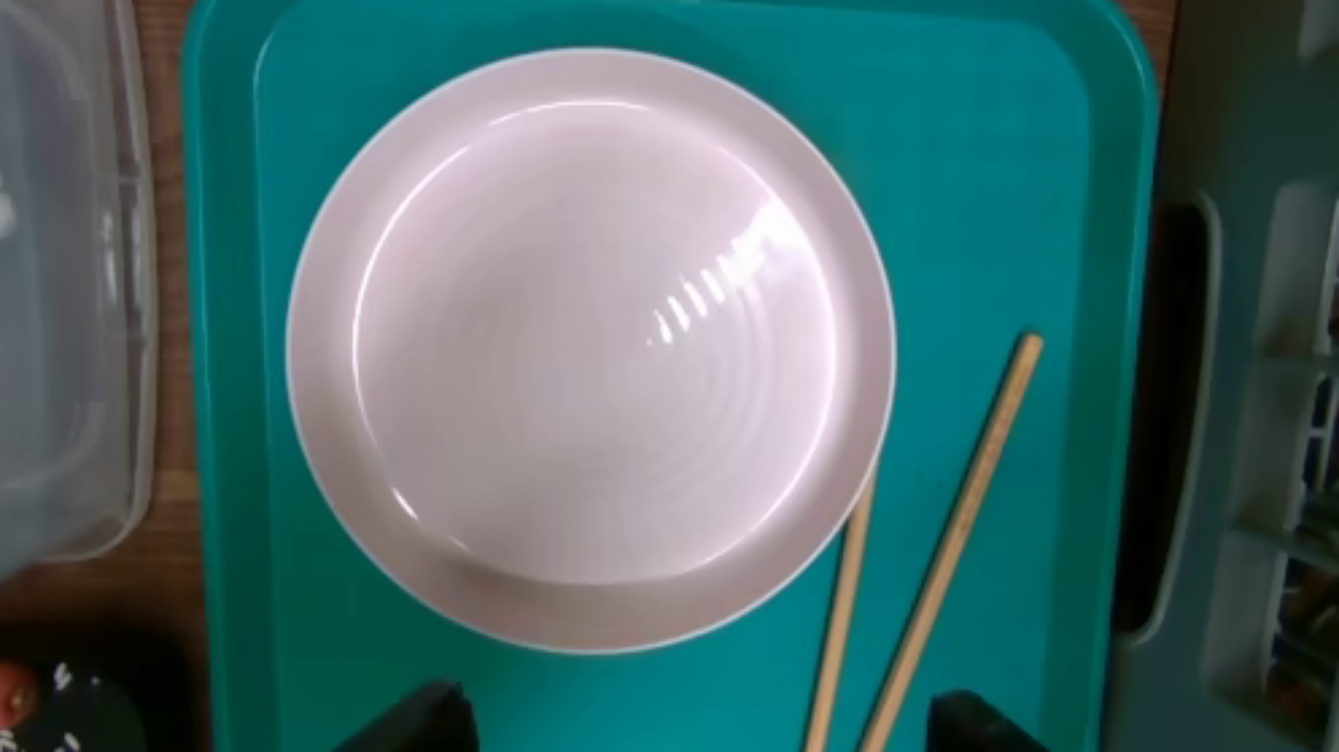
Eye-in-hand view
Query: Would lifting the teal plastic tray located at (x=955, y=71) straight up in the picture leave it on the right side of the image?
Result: yes
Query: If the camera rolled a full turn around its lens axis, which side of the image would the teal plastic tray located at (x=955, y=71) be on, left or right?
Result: right
